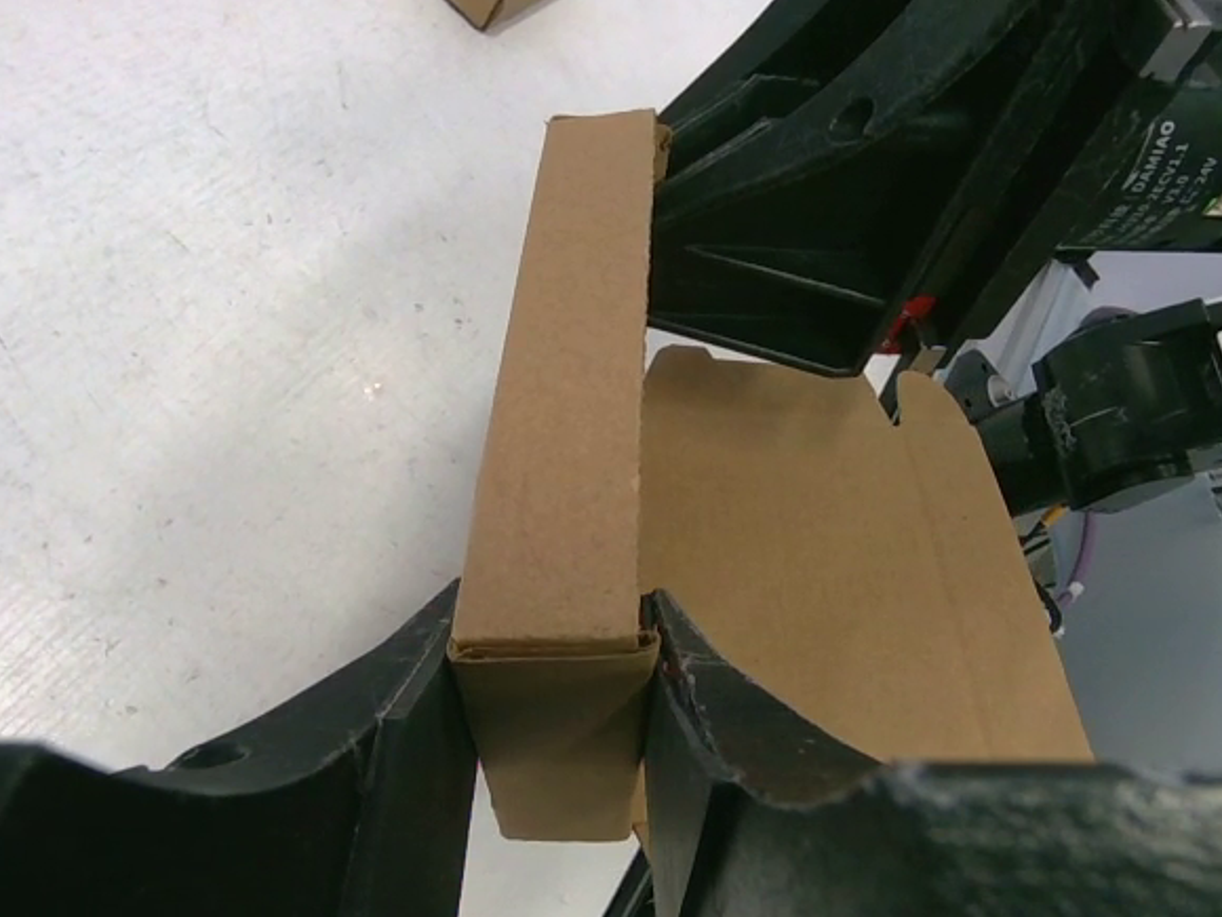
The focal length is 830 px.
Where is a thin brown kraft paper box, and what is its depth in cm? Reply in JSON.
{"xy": [555, 656], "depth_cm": 10.3}
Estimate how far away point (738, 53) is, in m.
0.179
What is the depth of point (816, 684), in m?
0.197
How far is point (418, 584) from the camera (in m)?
0.305
